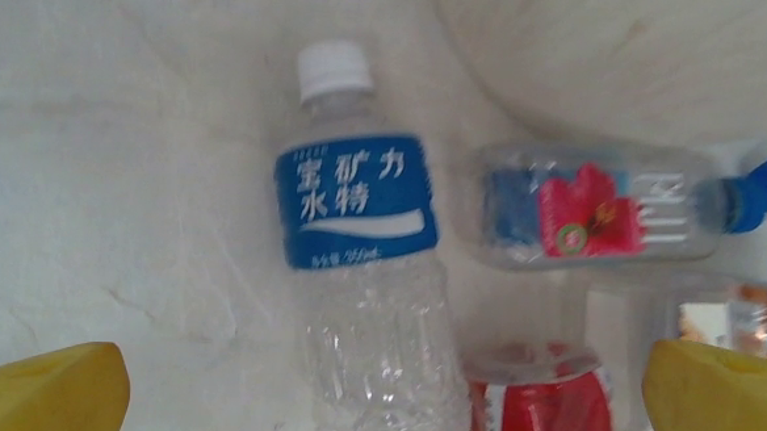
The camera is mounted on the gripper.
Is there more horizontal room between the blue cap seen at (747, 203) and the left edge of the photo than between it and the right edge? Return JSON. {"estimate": "yes"}
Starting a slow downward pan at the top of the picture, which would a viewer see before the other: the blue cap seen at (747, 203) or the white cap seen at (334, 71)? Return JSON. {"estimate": "the white cap"}
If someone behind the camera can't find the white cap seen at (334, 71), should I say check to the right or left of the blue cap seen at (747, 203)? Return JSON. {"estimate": "left"}
